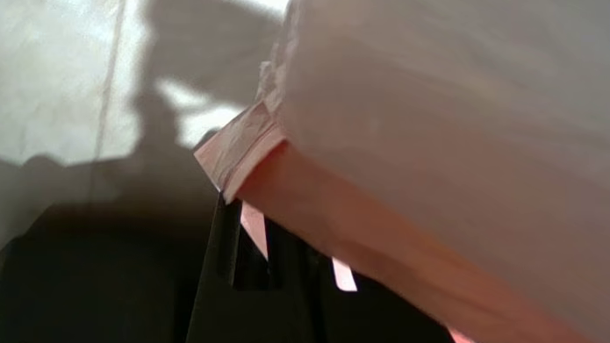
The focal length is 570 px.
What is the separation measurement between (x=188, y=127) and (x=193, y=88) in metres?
0.044

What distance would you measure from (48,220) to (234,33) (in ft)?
1.039

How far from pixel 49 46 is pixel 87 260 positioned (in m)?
0.193

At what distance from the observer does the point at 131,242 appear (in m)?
0.509

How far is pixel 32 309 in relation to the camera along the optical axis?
424 millimetres

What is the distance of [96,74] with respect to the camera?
1.331 ft

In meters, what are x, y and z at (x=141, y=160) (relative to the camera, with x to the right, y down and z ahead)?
(-0.143, -0.009, 0.481)

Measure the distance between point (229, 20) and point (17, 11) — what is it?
14.8 cm

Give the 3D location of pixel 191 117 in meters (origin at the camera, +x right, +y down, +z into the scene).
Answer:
(-0.090, -0.042, 0.437)

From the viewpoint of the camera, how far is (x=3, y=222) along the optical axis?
56.6 centimetres

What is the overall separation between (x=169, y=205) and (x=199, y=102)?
145 mm

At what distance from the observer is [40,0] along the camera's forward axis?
35.6cm

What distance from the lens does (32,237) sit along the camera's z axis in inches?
20.26

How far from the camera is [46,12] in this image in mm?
364

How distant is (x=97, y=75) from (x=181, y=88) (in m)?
0.063

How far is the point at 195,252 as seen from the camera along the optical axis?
0.524 metres

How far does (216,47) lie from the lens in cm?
38.2

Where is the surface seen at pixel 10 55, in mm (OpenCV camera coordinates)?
(-219, -86, 393)
